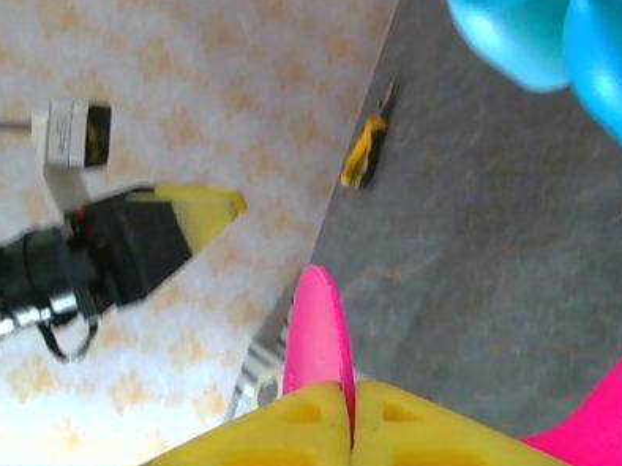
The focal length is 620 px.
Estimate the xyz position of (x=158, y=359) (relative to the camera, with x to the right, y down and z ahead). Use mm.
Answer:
(-207, 172, 882)

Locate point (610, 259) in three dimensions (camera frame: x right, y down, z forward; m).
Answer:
(0.258, 0.023, 0.517)

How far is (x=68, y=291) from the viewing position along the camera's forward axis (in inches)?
15.29

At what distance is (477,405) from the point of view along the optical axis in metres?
0.592

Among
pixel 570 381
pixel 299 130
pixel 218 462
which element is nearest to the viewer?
pixel 218 462

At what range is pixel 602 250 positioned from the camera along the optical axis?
52.4cm

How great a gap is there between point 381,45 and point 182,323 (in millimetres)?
528

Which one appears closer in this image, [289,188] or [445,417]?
[445,417]

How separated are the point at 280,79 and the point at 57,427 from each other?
0.549 m

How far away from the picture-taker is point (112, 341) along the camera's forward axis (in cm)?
84.2

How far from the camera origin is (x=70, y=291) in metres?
0.388

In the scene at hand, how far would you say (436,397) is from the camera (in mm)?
635

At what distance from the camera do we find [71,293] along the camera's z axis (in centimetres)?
38.9

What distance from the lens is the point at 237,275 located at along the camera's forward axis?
921 mm

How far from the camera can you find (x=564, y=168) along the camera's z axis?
57.7cm

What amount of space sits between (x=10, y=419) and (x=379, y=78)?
648 millimetres

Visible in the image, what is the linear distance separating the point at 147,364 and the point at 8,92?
15.43 inches

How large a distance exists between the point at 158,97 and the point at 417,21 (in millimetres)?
368

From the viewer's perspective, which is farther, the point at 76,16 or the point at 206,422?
the point at 206,422

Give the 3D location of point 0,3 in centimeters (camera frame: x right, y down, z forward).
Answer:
(-35.1, -26.0, 70.3)

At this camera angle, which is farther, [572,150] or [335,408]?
[572,150]

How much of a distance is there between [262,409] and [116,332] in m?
0.806

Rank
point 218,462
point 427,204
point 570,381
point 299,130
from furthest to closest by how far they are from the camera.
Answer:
point 299,130, point 427,204, point 570,381, point 218,462
